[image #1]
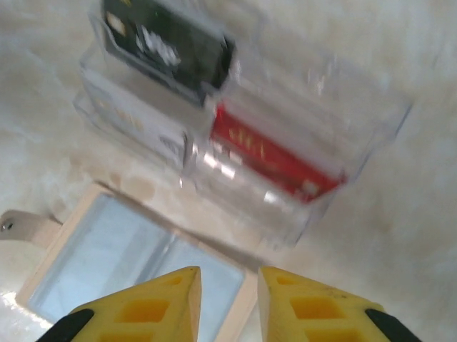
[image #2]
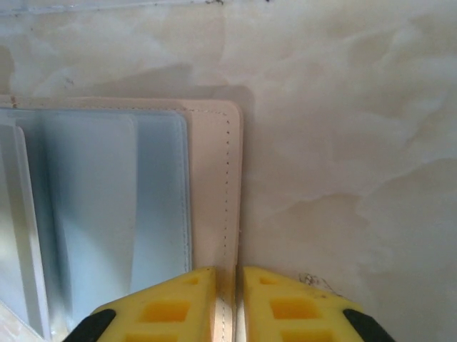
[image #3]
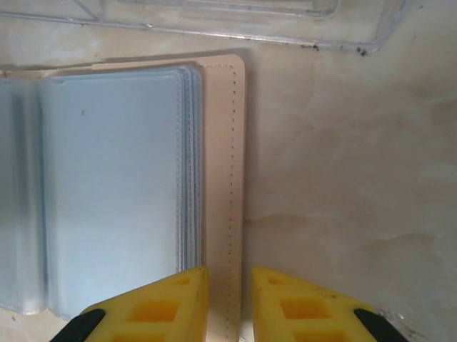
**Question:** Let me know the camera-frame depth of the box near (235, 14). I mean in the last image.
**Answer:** The camera sees the box near (235, 14) at a depth of 9.2 centimetres.

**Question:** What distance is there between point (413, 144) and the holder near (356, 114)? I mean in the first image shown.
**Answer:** A string stretched from point (413, 144) to the holder near (356, 114) would measure 6.0 centimetres.

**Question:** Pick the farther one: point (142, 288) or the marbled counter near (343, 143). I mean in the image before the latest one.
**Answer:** Checking point (142, 288) against the marbled counter near (343, 143), the farther from the camera turns out to be point (142, 288).

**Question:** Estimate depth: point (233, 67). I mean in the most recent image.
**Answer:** The distance from the camera to point (233, 67) comes out to 9.4 centimetres.

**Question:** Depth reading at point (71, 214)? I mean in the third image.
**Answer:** Relative to the camera, point (71, 214) sits at a depth of 10.7 centimetres.

